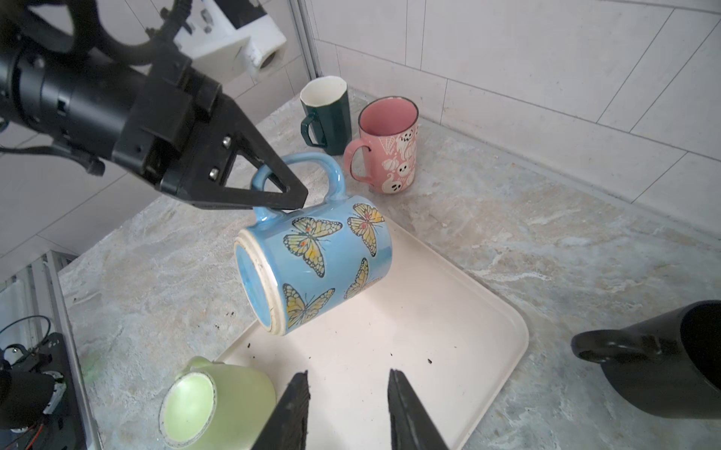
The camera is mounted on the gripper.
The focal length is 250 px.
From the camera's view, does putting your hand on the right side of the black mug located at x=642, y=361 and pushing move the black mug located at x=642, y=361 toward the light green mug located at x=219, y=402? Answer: Yes
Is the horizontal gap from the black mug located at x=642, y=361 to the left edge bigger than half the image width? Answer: Yes
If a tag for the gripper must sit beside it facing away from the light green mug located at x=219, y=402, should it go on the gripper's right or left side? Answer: Right
